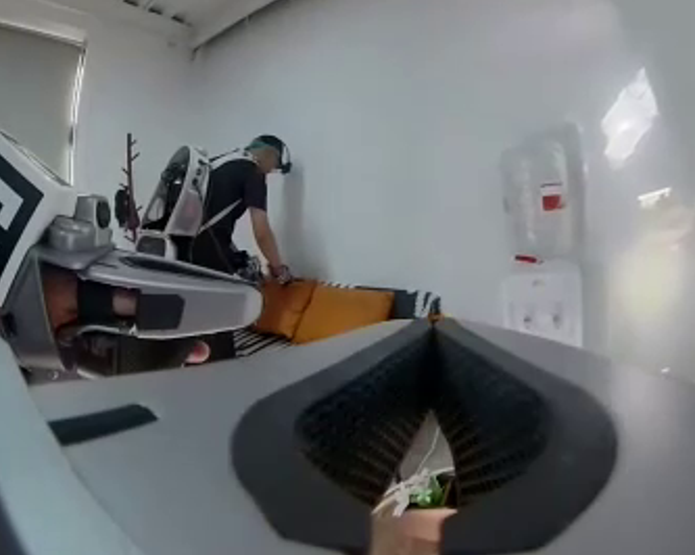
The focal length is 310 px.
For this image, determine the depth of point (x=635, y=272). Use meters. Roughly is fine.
1.0 m

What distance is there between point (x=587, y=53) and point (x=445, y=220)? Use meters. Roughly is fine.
1.1 m

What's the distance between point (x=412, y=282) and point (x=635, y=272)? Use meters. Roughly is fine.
1.1 m

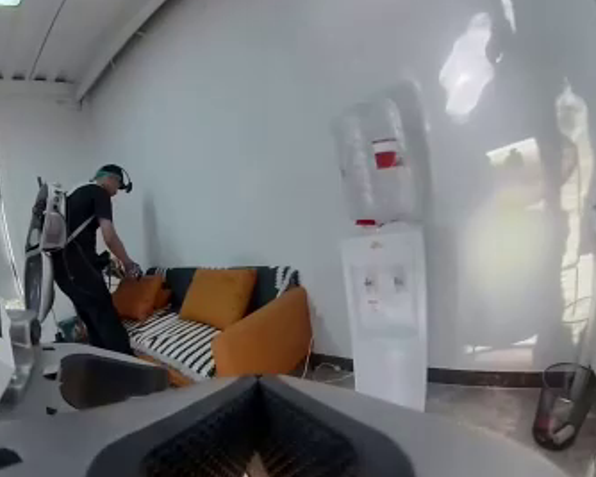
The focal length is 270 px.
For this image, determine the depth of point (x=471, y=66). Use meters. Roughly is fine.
0.9 m

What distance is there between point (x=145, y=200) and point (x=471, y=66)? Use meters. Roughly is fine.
2.4 m

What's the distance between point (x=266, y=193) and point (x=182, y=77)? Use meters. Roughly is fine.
1.1 m

